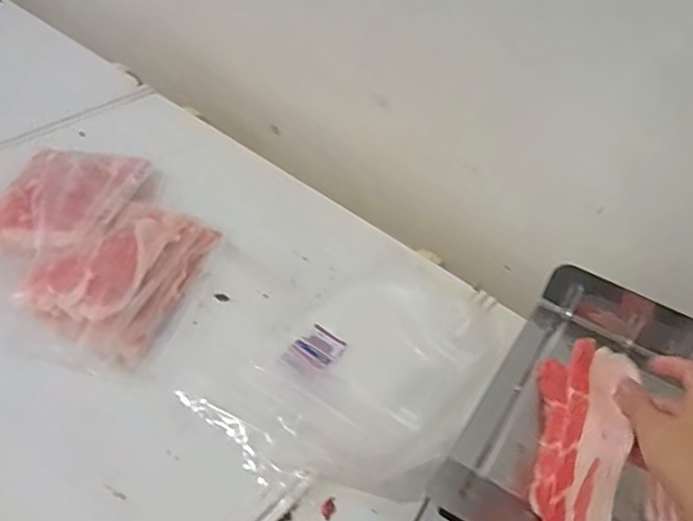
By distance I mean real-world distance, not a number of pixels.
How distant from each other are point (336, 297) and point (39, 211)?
0.416 metres

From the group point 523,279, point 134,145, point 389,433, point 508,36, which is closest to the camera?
point 389,433

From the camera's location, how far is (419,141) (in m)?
0.964

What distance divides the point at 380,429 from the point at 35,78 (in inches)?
57.34

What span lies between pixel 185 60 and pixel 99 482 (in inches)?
38.68

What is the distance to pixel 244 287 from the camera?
2.912ft

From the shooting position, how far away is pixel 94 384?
2.447 feet

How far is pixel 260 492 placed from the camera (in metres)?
0.659

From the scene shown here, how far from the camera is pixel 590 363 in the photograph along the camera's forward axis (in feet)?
1.835

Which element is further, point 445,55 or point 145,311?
point 445,55

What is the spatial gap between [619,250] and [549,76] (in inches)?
9.72

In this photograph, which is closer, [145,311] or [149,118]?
[145,311]

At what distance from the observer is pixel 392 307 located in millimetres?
872

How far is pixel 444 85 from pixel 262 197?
0.339 meters

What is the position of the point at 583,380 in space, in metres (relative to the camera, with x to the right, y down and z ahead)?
(0.204, 0.103, 0.552)

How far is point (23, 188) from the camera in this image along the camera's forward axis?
0.889 metres

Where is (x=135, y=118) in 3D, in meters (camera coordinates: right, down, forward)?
(-0.383, -0.258, 1.163)

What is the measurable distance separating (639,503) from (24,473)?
2.028 ft

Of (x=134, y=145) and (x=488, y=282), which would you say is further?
(x=134, y=145)

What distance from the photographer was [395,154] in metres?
0.989

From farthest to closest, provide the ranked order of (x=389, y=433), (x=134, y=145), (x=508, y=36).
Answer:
1. (x=134, y=145)
2. (x=508, y=36)
3. (x=389, y=433)

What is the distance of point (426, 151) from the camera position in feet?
3.162

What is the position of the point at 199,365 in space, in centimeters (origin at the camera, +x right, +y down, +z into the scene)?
(-17.7, 12.6, 77.4)
